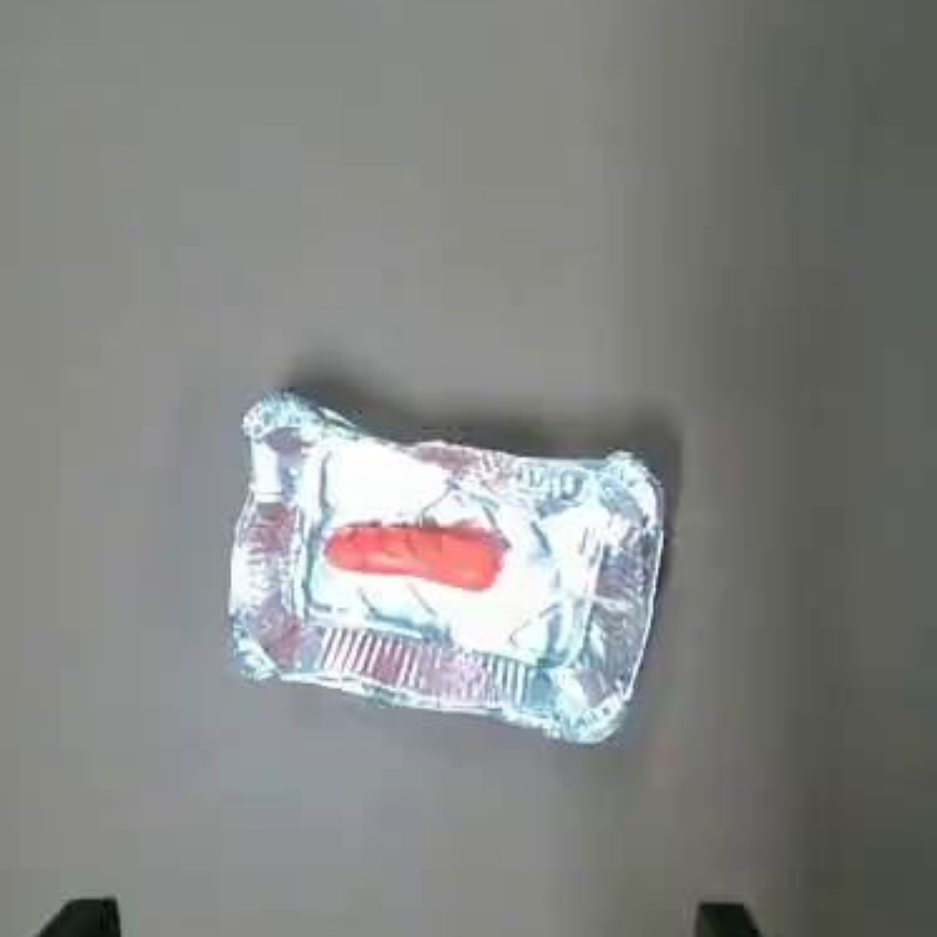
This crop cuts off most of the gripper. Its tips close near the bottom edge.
Query: How much reach is still needed along the approach axis to get level with the crinkled silver foil pan located at (576, 689)?
Result: approximately 37.5 centimetres
Query: if the hand moves 80 centimetres straight ahead, does it still fall short of the red-orange stubby sausage located at (415, 556)
Return a boolean.
Result: false
Query: How far sideways must you move the gripper to be aligned with the crinkled silver foil pan located at (576, 689)?
Result: right: 6.2 centimetres
Query: What's the end-effector-frame vertical offset between the gripper's line and the red-orange stubby sausage located at (415, 556)?
Result: up: 2.8 centimetres
